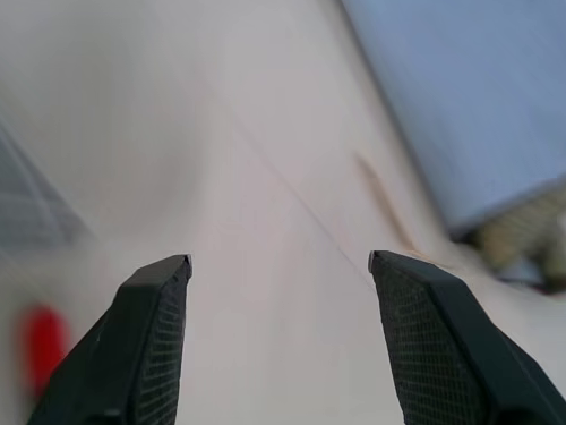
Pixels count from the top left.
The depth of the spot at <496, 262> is 39.9 cm.
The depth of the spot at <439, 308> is 6.9 cm.
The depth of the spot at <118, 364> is 6.0 cm.
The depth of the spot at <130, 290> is 7.3 cm.
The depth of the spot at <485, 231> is 40.9 cm.
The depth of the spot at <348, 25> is 47.9 cm.
